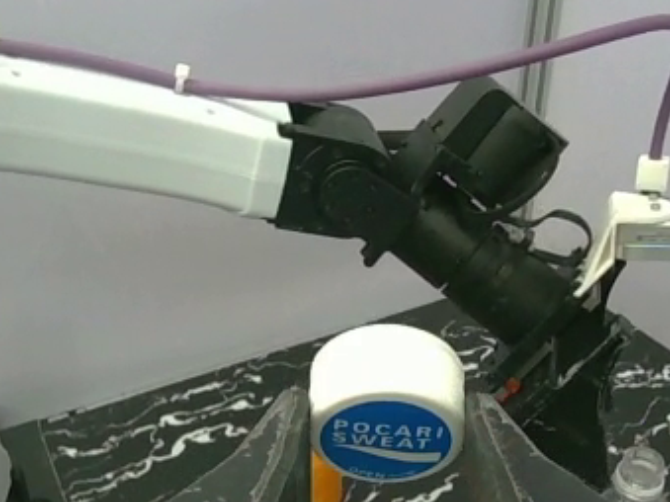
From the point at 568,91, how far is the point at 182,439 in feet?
2.10

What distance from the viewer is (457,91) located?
0.46 meters

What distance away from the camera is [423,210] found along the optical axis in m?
0.46

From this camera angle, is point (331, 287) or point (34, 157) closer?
point (34, 157)

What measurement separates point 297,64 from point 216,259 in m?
0.24

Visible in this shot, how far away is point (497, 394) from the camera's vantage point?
0.47 meters

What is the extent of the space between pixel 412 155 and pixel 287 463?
359 mm

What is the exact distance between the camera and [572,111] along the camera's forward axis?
996 millimetres

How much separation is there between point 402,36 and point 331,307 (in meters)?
0.36

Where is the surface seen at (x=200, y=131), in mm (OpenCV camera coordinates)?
(-68, -60, 407)

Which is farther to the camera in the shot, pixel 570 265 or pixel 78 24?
pixel 78 24

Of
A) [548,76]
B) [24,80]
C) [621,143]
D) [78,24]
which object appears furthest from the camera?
[548,76]

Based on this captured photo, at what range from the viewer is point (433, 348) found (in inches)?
5.51

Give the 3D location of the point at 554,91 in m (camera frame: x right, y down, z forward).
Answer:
(0.290, -0.210, 1.018)

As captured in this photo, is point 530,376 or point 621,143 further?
point 621,143

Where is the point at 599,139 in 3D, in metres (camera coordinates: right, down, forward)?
(0.334, -0.141, 0.963)

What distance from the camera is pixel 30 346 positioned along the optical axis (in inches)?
34.07

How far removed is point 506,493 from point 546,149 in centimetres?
37.4

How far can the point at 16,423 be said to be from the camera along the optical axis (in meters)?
0.90

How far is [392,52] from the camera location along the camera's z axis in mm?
921

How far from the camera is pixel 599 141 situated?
0.96 metres

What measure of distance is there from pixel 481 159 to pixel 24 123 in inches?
9.48

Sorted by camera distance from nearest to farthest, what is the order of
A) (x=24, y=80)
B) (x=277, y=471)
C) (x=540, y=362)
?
(x=277, y=471), (x=24, y=80), (x=540, y=362)
